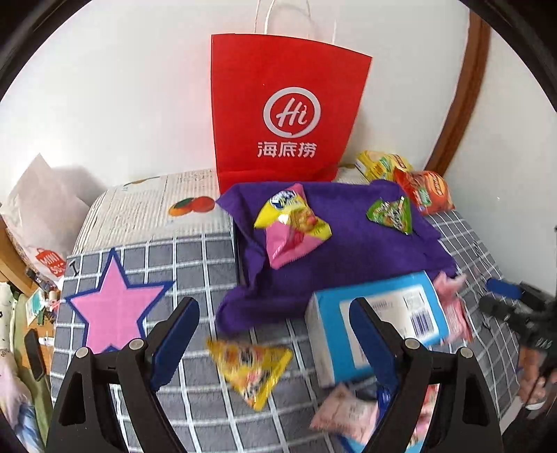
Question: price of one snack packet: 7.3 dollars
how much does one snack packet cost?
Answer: one snack packet costs 7.3 dollars.

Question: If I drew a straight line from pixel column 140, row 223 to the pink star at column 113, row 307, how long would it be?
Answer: 15 cm.

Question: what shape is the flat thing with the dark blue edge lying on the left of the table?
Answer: a five-pointed star

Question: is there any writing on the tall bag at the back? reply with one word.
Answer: yes

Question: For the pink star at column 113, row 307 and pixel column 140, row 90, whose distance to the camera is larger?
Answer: Pixel column 140, row 90.

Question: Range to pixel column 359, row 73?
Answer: 22 cm.

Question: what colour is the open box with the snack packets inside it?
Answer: the open box is purple.

